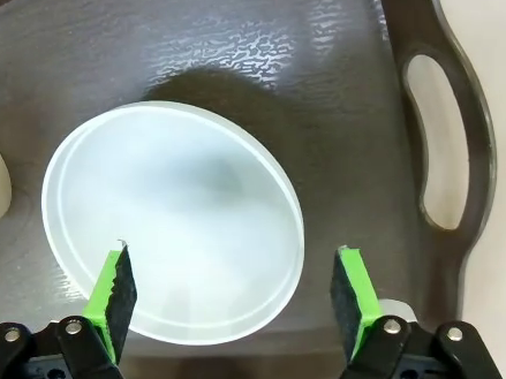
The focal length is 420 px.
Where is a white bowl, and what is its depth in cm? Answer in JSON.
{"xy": [171, 221], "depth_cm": 21.5}
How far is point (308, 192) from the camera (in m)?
0.204
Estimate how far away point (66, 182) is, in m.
0.177
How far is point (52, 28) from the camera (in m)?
0.202
